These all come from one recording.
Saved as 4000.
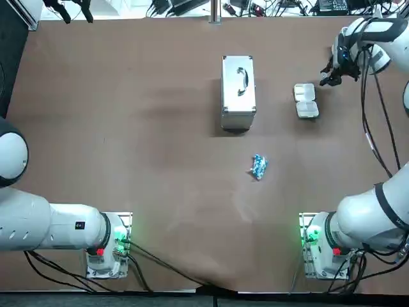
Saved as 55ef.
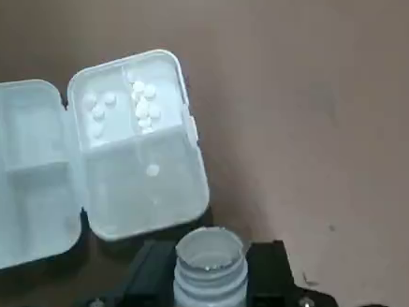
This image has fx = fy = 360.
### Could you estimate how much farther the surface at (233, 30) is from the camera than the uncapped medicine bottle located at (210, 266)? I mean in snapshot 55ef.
The surface at (233, 30) sits 137mm further back.

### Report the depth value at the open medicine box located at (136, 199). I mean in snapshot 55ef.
Roughly 221mm from the viewpoint.

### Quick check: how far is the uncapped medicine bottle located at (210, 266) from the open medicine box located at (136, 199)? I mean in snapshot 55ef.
They're about 109mm apart.

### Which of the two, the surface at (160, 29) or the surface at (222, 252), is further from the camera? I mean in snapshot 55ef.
Farther: the surface at (160, 29)

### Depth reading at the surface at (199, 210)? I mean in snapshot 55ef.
Its depth is about 213mm.

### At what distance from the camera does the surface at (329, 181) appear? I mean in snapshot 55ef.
I'd estimate 240mm.

